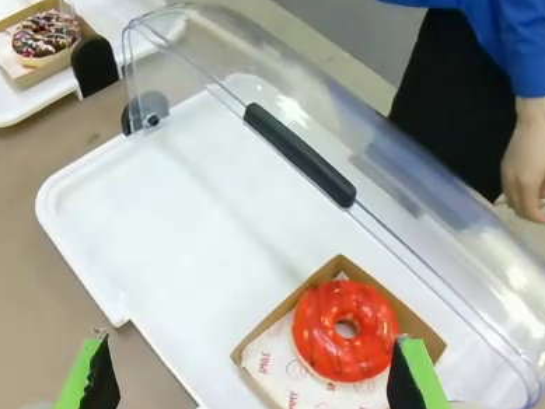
Query: So how far away from us is the surface at <80, 266> in this picture? I need it in m. Round it.
Result: Roughly 0.44 m
Query: Checking: how far is the surface at <38, 311> from my camera right now? I need it in m. Round it.
Result: Roughly 0.43 m
Query: How far back from the lens is the surface at <489, 391>? I need it in m. Round it.
Result: Roughly 0.41 m
Query: Report the depth value at the surface at <126, 34>. I need it in m. Round it.
Result: Roughly 0.42 m
Query: At what distance from the camera does the surface at <394, 250> appear? I need it in m. Round it.
Result: Roughly 0.29 m
Query: please estimate depth for the surface at <355, 150>
I need it in m. Round it.
Result: Roughly 0.33 m
Query: What's the camera depth reading for the surface at <370, 215>? I need it in m. Round it.
Result: Roughly 0.29 m
Query: Find the real distance, not the image one, between the surface at <38, 311> and the surface at <355, 150>. I need it in m. Round it.
Result: Roughly 0.32 m
